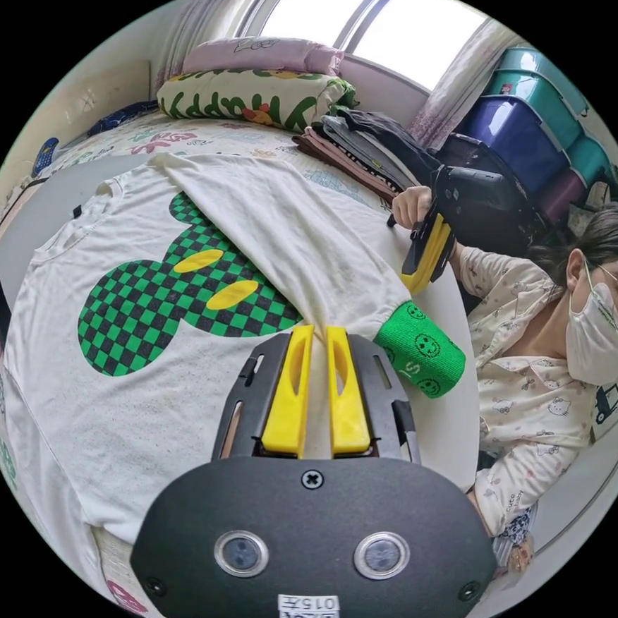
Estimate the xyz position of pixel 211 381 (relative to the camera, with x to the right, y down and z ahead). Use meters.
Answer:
(-0.143, 0.102, 0.254)

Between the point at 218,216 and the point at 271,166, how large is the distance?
0.377m

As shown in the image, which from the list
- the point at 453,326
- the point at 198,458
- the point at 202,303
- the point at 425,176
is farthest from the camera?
the point at 425,176

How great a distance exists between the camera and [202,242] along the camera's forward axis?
377mm

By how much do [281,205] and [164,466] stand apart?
2.003ft

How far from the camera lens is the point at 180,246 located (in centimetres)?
35.8

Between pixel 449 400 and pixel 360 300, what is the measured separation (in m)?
0.331

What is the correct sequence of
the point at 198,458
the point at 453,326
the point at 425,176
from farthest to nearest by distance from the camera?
the point at 425,176 > the point at 453,326 > the point at 198,458

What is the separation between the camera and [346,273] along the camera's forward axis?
0.405m

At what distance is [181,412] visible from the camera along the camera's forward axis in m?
0.223

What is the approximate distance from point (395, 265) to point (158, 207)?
0.678m

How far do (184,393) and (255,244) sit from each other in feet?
0.997

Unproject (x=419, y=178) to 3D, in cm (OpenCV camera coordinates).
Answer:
(60.0, -74.2, 86.2)

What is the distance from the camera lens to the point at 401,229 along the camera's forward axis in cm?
69.6

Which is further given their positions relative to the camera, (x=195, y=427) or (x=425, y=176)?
(x=425, y=176)

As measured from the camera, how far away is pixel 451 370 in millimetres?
292

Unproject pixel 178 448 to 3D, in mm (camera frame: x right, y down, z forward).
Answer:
(-185, 188, 197)

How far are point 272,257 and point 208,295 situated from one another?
144 millimetres

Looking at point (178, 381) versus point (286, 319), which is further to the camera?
point (286, 319)

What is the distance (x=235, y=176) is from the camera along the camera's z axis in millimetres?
541

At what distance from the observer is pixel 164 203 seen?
417 millimetres

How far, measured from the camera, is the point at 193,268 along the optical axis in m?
0.339

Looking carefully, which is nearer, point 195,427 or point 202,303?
point 195,427
